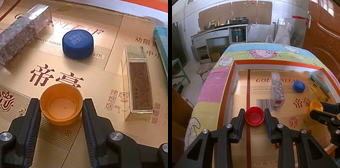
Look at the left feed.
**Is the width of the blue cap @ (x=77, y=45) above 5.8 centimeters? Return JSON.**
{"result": false}

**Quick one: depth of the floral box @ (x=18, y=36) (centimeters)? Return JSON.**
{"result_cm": 16.6}

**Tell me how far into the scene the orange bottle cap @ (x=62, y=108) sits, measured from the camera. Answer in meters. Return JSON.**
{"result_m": 0.125}

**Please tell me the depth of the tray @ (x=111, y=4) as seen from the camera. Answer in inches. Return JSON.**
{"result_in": 7.5}

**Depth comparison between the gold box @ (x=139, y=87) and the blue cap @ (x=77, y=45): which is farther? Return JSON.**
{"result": "blue cap"}

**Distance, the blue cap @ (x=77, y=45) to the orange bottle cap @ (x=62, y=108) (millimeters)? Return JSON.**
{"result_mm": 58}

